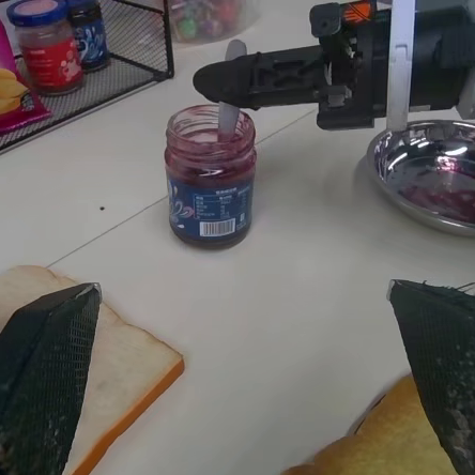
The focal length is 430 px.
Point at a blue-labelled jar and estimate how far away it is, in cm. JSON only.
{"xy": [210, 171], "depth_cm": 24.6}
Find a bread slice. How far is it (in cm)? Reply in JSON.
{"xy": [391, 468], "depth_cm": 17.3}
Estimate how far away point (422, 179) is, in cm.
33.4
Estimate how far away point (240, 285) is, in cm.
27.1
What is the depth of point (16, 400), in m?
0.061
